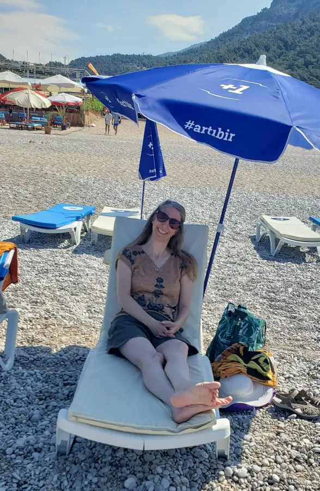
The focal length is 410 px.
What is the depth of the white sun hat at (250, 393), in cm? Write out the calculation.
Opposite edges: (219, 392), (274, 392)
True size ≈ 38.1 cm
Apparent size = 274 - 219 = 55 px
Distance from the camera = focal length * true size / apparent size = 410 * 38.1 / 55 = 284.0 cm
